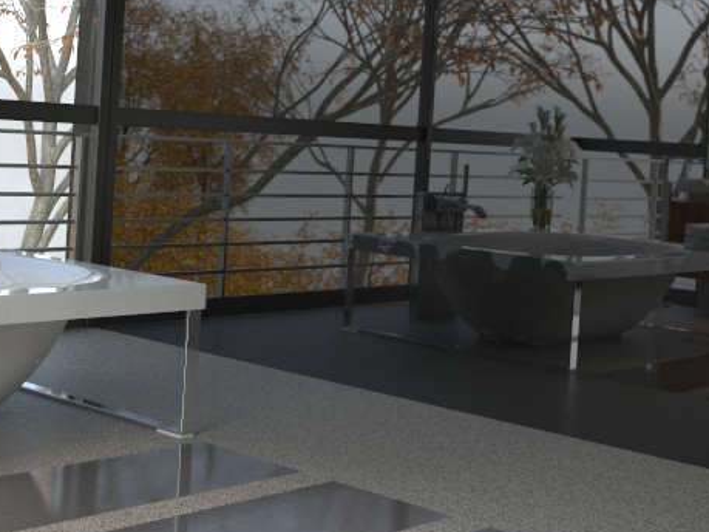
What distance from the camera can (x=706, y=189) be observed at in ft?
15.4

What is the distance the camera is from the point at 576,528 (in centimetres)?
388

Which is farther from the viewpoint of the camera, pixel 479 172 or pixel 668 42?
pixel 479 172

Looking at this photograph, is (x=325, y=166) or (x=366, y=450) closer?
(x=366, y=450)

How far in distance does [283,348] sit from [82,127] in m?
5.22

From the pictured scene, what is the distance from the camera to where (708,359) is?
4.71 metres

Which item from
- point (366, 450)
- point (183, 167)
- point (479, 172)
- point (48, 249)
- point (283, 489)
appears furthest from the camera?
point (48, 249)

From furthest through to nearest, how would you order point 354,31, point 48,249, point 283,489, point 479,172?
1. point 48,249
2. point 354,31
3. point 479,172
4. point 283,489

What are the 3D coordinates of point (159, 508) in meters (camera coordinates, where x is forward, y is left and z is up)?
(3.70, 0.52, -0.65)

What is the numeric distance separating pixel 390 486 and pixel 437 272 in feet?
4.57

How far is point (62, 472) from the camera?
396cm

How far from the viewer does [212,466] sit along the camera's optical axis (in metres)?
4.18

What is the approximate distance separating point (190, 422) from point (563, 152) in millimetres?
1649

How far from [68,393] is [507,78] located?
2.00 m

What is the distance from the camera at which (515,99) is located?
5.12 meters

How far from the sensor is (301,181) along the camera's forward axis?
5782mm

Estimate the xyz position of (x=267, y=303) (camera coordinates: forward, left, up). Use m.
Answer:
(5.93, 0.37, -0.16)

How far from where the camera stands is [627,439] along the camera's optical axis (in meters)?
4.90

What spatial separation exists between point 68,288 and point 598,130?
1966mm

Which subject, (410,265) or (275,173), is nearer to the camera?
(410,265)

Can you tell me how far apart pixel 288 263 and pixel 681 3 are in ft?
6.55

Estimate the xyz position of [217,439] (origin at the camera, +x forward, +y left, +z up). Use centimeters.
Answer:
(453, 45, -57)

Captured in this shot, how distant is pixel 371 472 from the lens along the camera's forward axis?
428cm
